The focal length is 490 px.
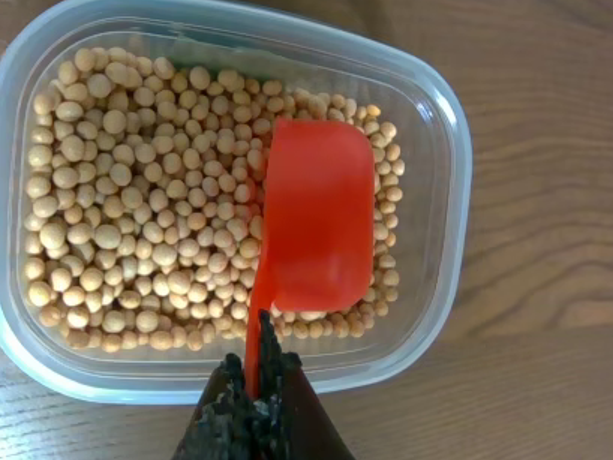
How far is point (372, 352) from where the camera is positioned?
0.18 metres

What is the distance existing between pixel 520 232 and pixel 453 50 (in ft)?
0.39

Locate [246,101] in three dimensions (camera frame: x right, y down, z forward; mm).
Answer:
(-21, -43, 162)

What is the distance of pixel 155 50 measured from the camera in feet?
0.46

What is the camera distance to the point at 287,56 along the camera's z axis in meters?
0.16

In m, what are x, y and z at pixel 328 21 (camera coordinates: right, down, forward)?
(0.010, -0.099, 0.232)

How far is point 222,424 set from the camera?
7.3 centimetres

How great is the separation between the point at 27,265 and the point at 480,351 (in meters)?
0.27

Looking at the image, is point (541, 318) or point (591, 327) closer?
point (541, 318)

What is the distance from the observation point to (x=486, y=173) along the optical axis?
29.4 cm

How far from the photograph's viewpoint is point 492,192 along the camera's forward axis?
0.978ft

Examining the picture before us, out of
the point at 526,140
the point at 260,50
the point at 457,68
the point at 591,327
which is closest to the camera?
the point at 260,50

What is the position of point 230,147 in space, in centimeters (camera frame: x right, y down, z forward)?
(-2.5, -2.7, 15.8)

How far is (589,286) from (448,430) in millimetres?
141

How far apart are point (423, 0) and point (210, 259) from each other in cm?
18.6

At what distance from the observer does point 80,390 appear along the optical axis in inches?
5.04

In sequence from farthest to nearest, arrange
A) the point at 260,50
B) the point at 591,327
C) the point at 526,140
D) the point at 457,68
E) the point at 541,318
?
1. the point at 591,327
2. the point at 541,318
3. the point at 526,140
4. the point at 457,68
5. the point at 260,50

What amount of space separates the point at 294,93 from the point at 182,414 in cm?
15.0

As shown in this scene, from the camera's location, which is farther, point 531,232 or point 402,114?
point 531,232

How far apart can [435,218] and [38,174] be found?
0.456 feet

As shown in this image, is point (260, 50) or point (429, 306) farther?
point (429, 306)

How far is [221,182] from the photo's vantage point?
157 mm

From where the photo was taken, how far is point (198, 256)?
0.15m
